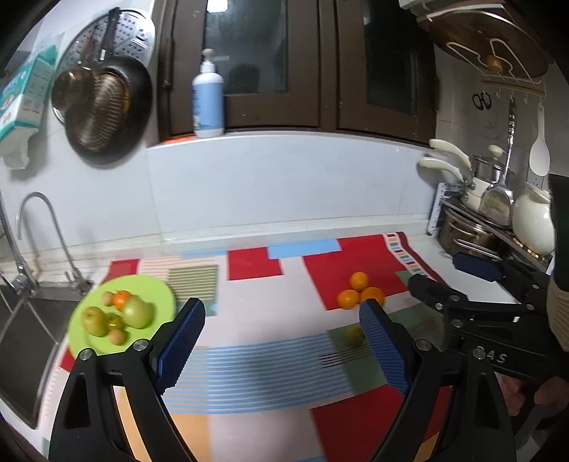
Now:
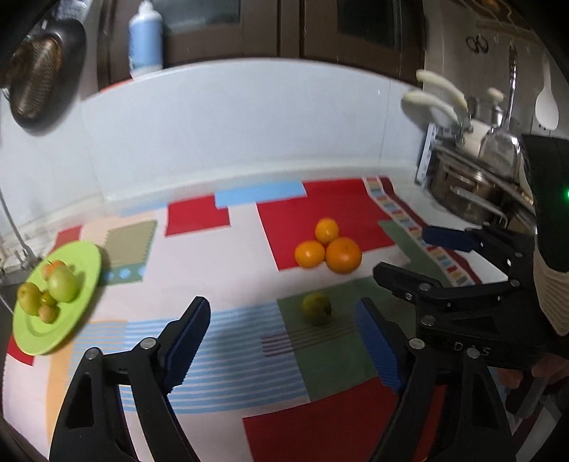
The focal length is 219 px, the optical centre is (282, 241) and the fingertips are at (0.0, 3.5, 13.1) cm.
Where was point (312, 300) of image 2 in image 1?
[352, 330]
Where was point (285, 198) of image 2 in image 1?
[324, 253]
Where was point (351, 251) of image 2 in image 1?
[378, 296]
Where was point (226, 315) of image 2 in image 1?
[290, 341]
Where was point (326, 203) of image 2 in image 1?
[357, 256]
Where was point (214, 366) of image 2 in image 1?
[285, 376]
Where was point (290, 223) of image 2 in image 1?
[330, 273]
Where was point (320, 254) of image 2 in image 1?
[355, 299]
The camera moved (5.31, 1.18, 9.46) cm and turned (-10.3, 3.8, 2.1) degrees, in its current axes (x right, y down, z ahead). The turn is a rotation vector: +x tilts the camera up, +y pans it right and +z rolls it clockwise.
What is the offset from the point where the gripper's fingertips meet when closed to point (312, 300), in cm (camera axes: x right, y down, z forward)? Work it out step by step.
Same point in image 1: (352, 330)
Lens distortion: too large to triangulate
Depth by eye ≈ 19.4 cm
Right of the camera ≈ 2.8 cm
Down from the camera ≈ 5.4 cm
From the fingertips = (right, down, depth) - fingertips = (2.8, 5.4, 19.4) - (0.0, 3.5, 13.1) = (2.8, 1.9, 6.3) cm
Is that point where the fingertips would close? no
